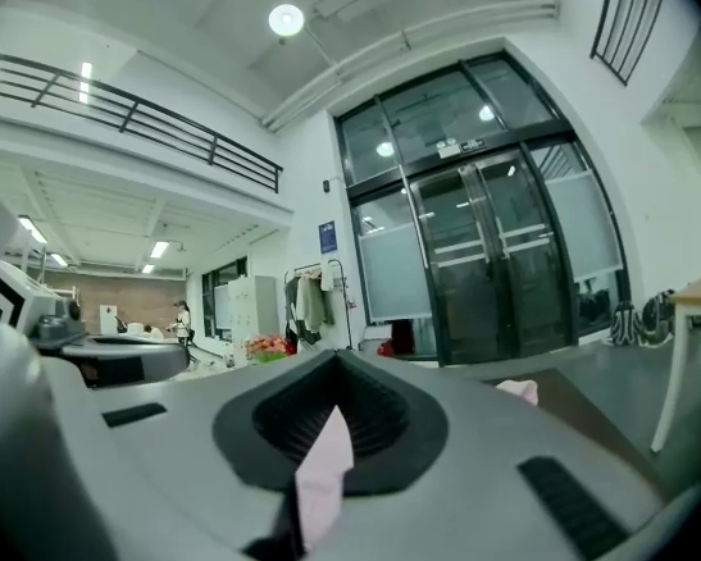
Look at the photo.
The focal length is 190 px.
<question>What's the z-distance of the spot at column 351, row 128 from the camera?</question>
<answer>Depth: 2.94 metres.</answer>
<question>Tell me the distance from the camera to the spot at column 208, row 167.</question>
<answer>That's 1.77 metres.</answer>
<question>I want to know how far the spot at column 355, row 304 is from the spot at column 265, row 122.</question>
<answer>It's about 3.97 metres.</answer>
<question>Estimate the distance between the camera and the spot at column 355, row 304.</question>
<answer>Looks like 2.33 metres.</answer>
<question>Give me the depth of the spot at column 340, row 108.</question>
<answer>Somewhere near 2.80 metres.</answer>
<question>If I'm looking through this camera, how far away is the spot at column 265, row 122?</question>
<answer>It's roughly 2.95 metres from the lens.</answer>
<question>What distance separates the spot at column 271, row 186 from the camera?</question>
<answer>The spot at column 271, row 186 sits about 3.07 metres away.</answer>
